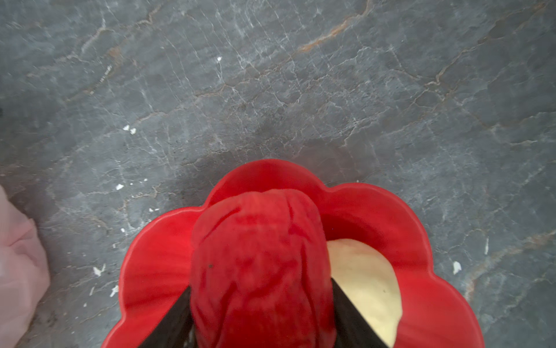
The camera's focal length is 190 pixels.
Query: how far away is the red apple at 258,256 from the camera in this shot
Measure in metres.
Result: Around 0.066 metres.
Query: which one closer to camera, the surface at 415,111 or the surface at 466,325?
Result: The surface at 466,325.
Query: Looking at this photo, is the surface at 48,161 or the surface at 266,292 farther from where the picture was taken?
Result: The surface at 48,161.
Query: What's the range from the camera to the surface at 182,190 (metres)?
Result: Around 0.187 metres.
Query: How distant is the surface at 466,325 from the red apple at 258,256 (metres)?
Result: Around 0.163 metres.
Query: What's the depth to the surface at 133,72 (metres)?
Result: Around 0.195 metres.
